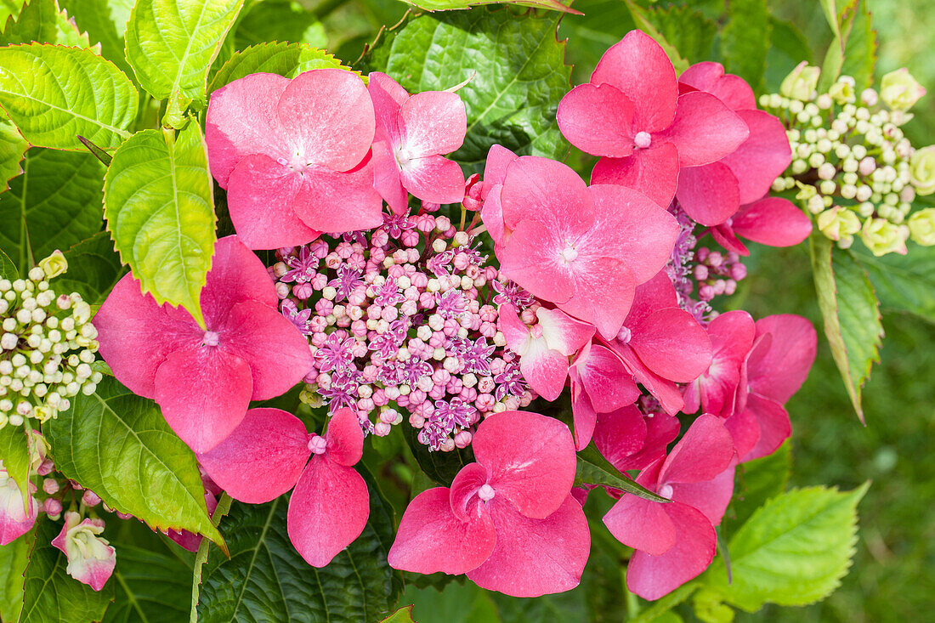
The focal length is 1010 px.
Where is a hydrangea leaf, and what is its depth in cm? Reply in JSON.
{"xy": [164, 213], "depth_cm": 22.3}
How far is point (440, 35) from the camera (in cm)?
27.8
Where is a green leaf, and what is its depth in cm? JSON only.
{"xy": [290, 577], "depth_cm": 26.9}
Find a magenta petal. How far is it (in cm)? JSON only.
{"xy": [535, 551], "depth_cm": 24.5}
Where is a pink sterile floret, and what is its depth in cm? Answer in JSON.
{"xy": [206, 353], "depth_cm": 23.4}
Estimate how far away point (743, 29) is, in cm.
34.3
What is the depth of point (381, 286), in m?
0.239
